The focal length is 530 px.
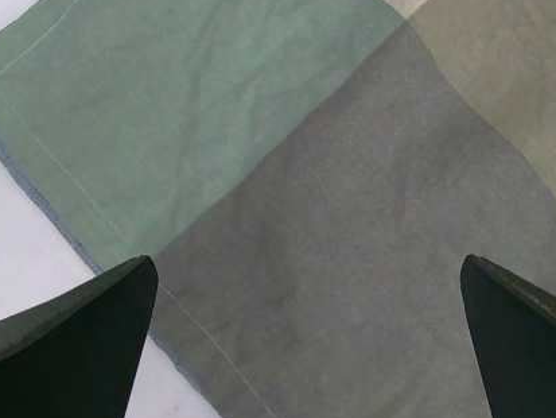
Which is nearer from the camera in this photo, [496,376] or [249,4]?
[496,376]

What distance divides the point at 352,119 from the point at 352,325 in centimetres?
11.0

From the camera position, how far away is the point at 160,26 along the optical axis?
300 millimetres

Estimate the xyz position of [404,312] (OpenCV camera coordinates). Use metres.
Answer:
(0.068, 0.055, 0.278)

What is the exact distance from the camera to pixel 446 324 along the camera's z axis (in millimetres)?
276

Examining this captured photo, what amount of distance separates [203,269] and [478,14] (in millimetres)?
201

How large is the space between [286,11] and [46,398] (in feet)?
0.808

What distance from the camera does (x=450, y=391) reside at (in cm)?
27.7

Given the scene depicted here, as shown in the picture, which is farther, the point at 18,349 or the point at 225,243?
the point at 225,243

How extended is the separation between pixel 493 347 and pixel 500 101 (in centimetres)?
18.2

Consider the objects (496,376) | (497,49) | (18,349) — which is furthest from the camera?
(497,49)

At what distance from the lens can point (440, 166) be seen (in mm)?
271

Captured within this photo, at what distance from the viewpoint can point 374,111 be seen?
0.276m

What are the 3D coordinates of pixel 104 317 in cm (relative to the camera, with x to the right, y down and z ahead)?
(-3.8, 2.4, 11.8)

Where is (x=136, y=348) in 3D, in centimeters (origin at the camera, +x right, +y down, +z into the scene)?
(-3.6, 3.6, 13.9)

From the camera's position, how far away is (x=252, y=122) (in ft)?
0.958

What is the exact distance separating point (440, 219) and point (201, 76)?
0.152m

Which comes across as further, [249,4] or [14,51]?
[14,51]

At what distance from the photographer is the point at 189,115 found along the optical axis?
29.8cm

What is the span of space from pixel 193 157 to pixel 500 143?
0.542 ft

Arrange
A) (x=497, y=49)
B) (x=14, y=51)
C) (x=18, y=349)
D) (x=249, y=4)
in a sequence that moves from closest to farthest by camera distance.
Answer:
(x=18, y=349), (x=497, y=49), (x=249, y=4), (x=14, y=51)

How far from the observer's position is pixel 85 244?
1.017ft

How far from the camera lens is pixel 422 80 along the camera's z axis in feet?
0.895
